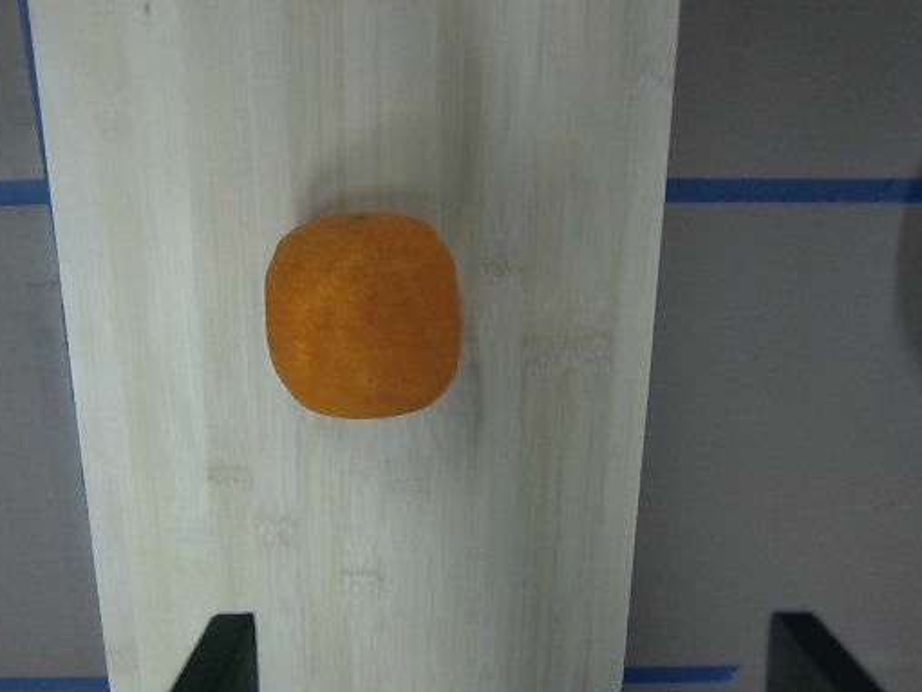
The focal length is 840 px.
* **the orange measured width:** 6.6 cm
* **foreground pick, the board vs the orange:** The orange
